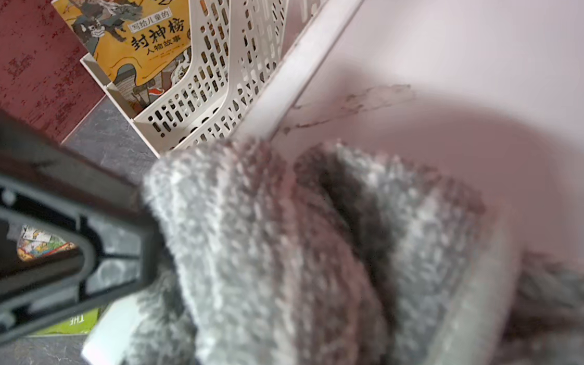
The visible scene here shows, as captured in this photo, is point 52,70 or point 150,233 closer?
point 150,233

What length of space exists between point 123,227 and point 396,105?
0.340 feet

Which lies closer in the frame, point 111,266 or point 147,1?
point 111,266

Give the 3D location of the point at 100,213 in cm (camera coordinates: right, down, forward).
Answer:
(-4.2, 0.6, 7.3)

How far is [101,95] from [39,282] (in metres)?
0.680

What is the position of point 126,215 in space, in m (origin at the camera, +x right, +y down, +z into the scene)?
(-0.038, 0.007, 0.076)

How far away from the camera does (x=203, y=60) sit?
487 millimetres

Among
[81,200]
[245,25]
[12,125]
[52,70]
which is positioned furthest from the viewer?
[52,70]

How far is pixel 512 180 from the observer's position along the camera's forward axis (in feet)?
0.404

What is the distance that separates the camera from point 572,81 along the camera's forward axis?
5.29 inches

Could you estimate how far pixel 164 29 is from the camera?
43.6 centimetres

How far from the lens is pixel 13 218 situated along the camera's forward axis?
0.069 metres

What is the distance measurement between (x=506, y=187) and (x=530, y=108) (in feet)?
0.101

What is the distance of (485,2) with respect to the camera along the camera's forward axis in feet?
0.494

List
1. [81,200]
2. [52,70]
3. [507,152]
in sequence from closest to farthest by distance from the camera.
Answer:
[81,200] → [507,152] → [52,70]

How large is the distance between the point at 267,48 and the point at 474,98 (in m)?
0.349

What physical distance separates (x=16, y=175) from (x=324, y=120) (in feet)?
0.323

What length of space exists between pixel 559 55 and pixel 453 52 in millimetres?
36

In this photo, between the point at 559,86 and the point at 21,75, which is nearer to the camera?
the point at 559,86

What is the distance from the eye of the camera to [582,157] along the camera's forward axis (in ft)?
0.408

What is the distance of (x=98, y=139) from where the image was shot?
0.558m

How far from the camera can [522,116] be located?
0.131m

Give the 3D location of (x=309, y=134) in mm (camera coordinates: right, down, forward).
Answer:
(6, -17, 132)
